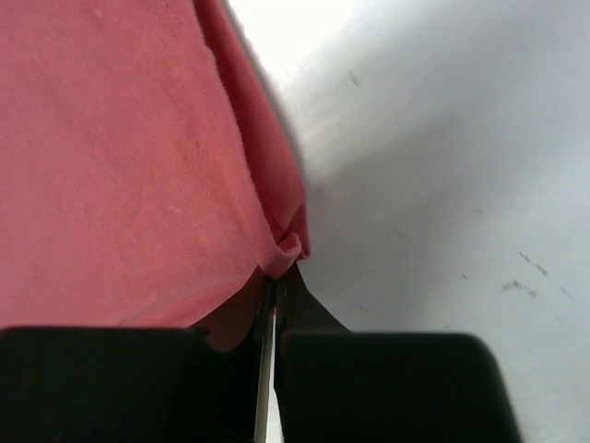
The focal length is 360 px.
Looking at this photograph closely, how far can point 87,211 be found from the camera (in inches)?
5.75

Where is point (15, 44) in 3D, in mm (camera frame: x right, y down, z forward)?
(-95, -61, 121)

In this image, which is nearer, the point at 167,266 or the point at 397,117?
the point at 397,117

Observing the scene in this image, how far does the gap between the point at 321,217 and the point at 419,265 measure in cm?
4.4

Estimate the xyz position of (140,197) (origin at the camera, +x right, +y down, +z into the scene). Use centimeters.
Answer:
(-6.1, -1.1, 14.1)

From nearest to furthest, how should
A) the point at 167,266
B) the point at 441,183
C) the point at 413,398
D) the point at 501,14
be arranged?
the point at 413,398
the point at 501,14
the point at 441,183
the point at 167,266

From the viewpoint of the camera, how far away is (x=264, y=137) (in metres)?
0.125

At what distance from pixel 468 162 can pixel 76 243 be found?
15.9 centimetres

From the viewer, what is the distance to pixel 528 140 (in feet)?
0.396

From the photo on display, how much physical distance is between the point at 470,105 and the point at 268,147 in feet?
0.225

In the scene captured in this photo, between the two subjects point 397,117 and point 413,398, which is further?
point 397,117

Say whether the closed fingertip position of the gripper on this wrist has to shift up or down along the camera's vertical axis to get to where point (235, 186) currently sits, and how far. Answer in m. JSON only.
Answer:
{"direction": "up", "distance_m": 0.031}

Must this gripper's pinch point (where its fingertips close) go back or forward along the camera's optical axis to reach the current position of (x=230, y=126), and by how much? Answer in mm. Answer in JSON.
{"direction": "back", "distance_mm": 24}

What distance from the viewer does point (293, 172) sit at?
129mm

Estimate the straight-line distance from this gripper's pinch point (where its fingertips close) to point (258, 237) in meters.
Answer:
0.019

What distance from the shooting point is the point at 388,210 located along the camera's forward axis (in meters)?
0.135

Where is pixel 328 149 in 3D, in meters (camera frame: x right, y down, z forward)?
(0.012, -0.027, 0.127)

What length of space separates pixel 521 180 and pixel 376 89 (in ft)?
0.200

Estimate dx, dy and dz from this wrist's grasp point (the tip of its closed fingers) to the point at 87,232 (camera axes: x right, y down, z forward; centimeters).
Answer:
(-8.1, -1.4, 0.1)

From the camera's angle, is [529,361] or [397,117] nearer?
[397,117]

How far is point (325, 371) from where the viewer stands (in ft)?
0.103

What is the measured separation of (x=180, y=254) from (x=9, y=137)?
0.077 metres

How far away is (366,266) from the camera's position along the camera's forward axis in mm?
146

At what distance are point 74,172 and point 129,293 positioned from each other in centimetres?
5.6

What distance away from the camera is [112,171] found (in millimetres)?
138

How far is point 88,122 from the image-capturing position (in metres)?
0.130

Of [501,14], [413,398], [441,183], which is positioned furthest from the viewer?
[441,183]
